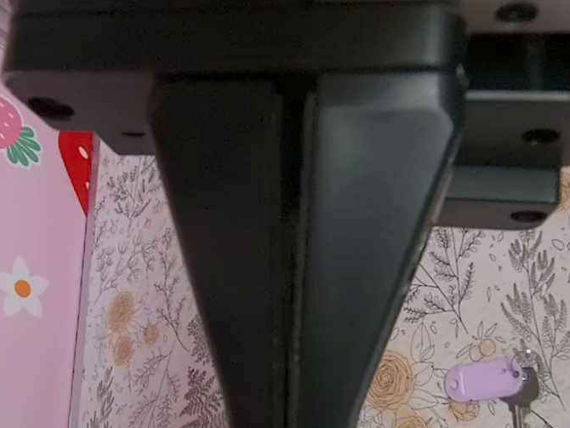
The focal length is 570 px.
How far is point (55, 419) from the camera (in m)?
0.603
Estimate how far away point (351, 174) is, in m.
0.080
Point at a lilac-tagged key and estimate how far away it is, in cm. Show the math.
Location: (478, 382)
Endpoints: (445, 387), (524, 374)
Apparent span = √((524 - 445)² + (387 - 374)²) = 80 px
Real span ≈ 4.9 cm
Depth = focal length · real span / apparent span = 570 · 4.9 / 80 = 34.9 cm
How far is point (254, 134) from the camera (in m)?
0.083
